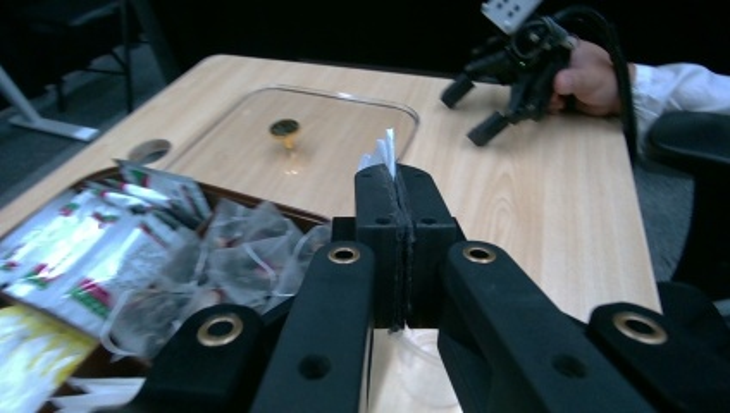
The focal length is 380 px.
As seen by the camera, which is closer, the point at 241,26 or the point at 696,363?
the point at 696,363

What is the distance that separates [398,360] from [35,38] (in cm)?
251.7

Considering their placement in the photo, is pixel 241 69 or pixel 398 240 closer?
pixel 398 240

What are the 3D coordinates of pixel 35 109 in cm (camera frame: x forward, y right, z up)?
(190.9, -169.8, 50.3)

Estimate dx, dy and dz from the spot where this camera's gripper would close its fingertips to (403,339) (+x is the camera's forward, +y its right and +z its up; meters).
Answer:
(0.153, 0.022, -0.098)

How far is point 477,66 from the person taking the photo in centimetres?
42.5

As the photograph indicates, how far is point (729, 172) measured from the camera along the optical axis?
323 mm

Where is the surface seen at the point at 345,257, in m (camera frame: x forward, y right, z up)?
(0.078, -0.004, -0.011)

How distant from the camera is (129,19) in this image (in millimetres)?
2023

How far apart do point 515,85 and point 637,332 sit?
1.240ft

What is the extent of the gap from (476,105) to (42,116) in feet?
7.40

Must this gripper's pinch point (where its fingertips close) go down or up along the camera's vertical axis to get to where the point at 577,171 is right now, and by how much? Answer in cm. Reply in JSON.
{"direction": "up", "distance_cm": 3.1}

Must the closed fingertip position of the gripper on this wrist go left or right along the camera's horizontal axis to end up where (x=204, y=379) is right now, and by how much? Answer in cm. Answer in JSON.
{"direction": "left", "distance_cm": 2.7}

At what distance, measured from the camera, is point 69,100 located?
6.404 ft

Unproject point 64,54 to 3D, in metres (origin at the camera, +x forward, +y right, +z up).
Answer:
(1.989, -1.613, 0.820)

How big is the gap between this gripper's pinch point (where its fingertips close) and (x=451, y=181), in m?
0.28

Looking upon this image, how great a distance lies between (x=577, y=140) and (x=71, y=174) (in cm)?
56.7

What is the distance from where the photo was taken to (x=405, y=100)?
19.18 inches

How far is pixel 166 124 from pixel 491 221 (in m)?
0.41

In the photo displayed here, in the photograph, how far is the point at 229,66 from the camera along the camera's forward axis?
58.4 cm

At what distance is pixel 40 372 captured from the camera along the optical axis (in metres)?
0.23

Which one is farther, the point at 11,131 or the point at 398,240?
the point at 11,131

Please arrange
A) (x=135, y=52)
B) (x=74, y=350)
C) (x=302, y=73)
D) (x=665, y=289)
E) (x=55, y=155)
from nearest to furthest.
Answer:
(x=74, y=350)
(x=665, y=289)
(x=302, y=73)
(x=55, y=155)
(x=135, y=52)

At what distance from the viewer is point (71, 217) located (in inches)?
11.26

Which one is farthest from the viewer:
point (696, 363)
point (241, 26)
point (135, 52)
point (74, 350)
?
point (135, 52)

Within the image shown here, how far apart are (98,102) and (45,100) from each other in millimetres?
315

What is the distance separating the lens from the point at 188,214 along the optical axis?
0.927 ft
